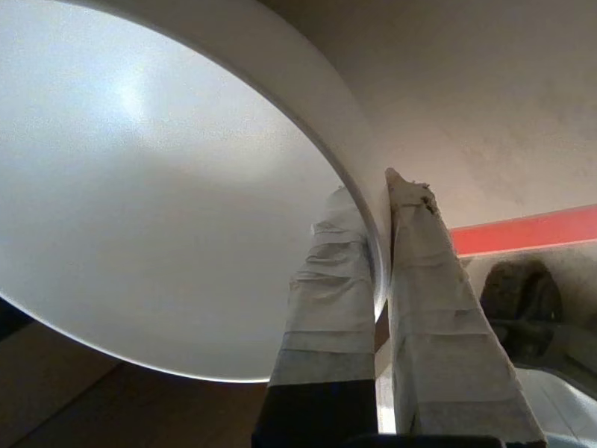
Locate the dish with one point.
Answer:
[82,174]

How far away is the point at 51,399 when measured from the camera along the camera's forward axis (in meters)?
0.582

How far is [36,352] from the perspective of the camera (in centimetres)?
58.4

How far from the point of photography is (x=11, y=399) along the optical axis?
56.3cm

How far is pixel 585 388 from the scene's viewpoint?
1.497 feet

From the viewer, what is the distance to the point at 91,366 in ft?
1.961

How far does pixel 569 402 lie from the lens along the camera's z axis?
47.6cm

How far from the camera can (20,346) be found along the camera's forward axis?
1.885ft
